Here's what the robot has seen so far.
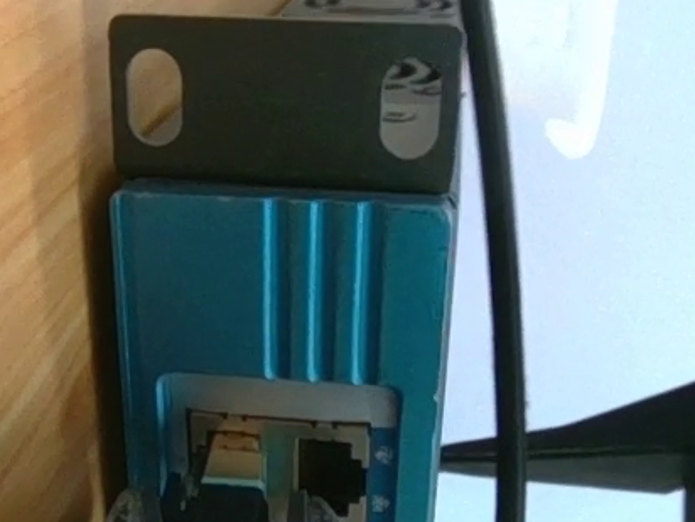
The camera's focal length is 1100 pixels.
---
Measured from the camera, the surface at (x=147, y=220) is 0.136 meters away.
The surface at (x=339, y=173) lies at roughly 0.137 meters from the camera.
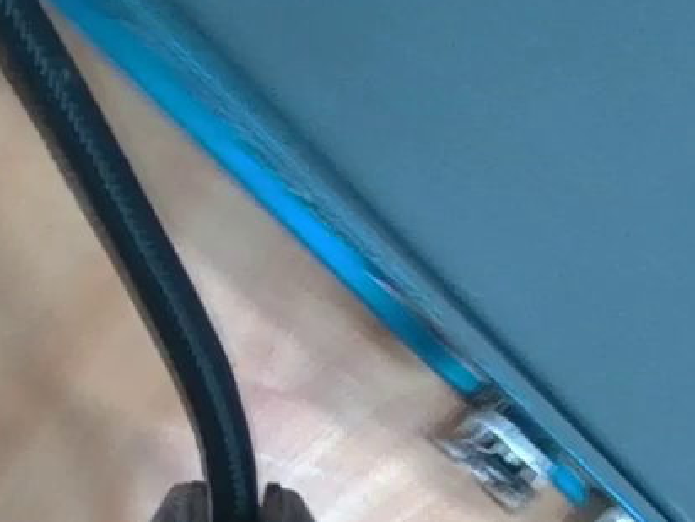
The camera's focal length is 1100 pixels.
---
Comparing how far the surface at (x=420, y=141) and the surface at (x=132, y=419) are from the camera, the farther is the surface at (x=132, y=419).
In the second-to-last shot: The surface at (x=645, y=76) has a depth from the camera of 0.787 meters.
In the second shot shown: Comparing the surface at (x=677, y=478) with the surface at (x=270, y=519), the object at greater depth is the surface at (x=677, y=478).
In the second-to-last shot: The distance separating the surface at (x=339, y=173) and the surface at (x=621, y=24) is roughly 0.689 meters.
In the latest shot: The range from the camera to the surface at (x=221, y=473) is 0.134 meters.
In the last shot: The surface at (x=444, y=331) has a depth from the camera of 0.130 meters.
